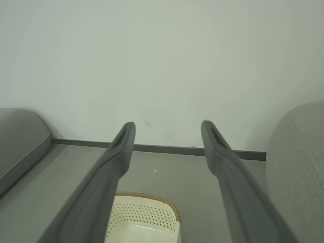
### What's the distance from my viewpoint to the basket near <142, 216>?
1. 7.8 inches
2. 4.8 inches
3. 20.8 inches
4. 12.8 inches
3

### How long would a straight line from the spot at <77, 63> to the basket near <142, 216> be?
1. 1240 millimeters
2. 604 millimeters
2

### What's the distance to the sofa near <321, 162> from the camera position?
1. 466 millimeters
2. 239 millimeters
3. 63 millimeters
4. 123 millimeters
2

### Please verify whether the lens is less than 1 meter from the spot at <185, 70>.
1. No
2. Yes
2

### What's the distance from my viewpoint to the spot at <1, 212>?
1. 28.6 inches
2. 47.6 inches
1

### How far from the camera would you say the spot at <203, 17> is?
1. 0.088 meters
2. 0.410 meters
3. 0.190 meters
2

